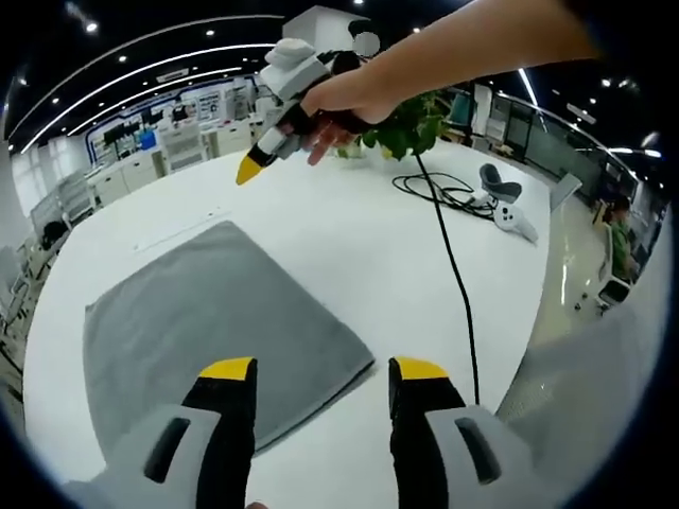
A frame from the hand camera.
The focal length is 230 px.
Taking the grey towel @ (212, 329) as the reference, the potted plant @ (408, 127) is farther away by 10.9 inches.
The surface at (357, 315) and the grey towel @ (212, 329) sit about 7.1 inches from each other.
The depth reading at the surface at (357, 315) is 10.5 inches.
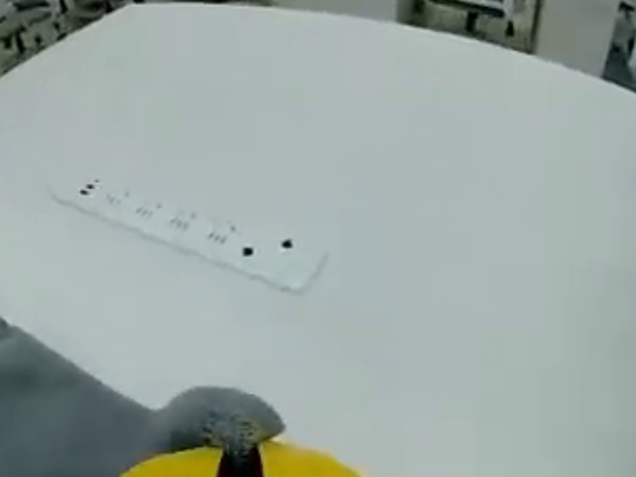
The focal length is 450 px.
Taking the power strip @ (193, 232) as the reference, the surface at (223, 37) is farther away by 13.3 inches.
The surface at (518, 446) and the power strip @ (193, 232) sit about 12.6 inches from each other.
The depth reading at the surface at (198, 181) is 17.5 inches.
